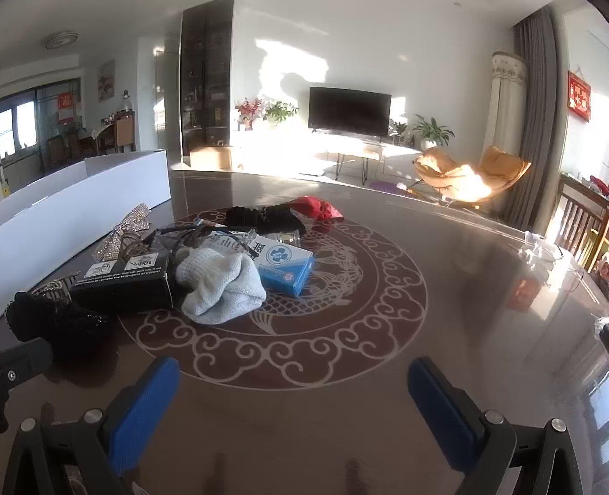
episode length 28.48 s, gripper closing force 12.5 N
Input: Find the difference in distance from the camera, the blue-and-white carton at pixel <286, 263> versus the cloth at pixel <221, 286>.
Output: about 0.05 m
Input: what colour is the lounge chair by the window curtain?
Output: It's tan-orange.
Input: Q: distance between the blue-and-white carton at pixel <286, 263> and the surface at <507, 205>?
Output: about 2.84 m
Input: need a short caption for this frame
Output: Cluttered round table in a sunny living room
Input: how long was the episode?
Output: The episode was 28.48 s long.
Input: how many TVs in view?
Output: Just one
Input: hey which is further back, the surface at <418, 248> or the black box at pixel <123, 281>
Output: the surface at <418, 248>
